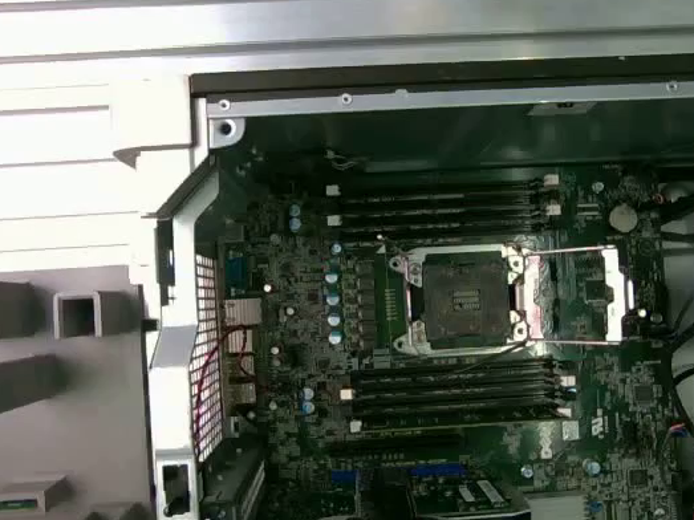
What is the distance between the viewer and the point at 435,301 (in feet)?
1.186

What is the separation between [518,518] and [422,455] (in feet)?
0.270

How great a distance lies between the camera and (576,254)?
1.209ft

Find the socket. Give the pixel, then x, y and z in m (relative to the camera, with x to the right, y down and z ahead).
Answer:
(466, 303), at (0.082, 0.030, 0.362)

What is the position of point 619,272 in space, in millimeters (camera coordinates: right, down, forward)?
(166, 8, 317)

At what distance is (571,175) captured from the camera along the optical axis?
373mm

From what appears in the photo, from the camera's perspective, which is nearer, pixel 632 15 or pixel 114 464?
pixel 114 464

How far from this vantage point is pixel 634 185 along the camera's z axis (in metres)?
0.373

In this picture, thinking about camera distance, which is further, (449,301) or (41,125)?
(41,125)

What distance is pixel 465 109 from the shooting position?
227 millimetres

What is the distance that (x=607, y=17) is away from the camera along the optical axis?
39.5cm

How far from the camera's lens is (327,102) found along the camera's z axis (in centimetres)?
21.9

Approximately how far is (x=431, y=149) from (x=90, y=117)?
25.1 cm

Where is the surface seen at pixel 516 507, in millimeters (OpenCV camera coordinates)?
(97, 141, 291)

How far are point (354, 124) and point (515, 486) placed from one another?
27.0 cm

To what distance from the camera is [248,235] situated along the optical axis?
14.24 inches

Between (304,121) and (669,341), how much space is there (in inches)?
11.75

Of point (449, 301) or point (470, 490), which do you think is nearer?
point (470, 490)
